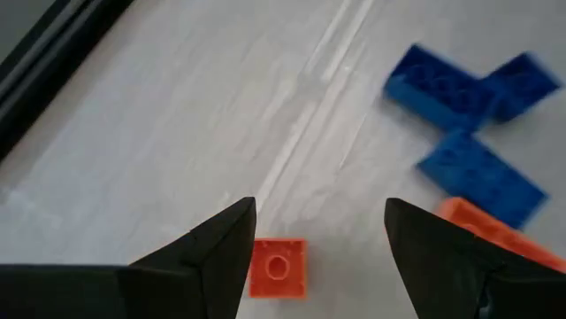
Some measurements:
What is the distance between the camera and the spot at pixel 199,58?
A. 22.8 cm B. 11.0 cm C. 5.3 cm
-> A
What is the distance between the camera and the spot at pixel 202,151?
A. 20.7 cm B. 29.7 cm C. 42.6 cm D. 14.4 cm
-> A
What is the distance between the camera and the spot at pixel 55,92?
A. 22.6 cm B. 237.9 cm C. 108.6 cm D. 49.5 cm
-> A
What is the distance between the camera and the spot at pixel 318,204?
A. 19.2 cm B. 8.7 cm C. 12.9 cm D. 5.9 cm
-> A
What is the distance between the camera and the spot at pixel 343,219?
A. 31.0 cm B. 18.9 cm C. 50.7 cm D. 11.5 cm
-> B
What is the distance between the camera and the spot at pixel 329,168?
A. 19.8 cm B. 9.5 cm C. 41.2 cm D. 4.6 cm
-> A
